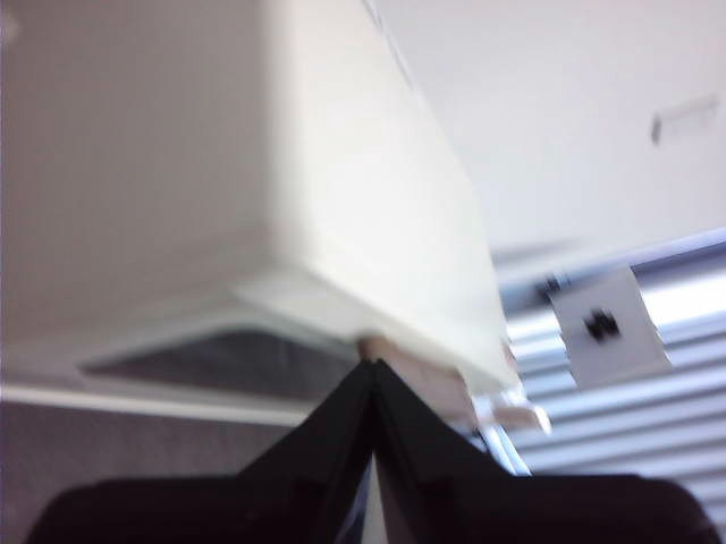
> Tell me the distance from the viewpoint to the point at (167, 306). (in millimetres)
140 mm.
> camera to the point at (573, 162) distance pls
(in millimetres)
908 mm.
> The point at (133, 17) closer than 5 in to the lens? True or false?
False.
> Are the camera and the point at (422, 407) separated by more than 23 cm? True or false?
False.
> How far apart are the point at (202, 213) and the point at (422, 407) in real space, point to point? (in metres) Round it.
0.08 m.
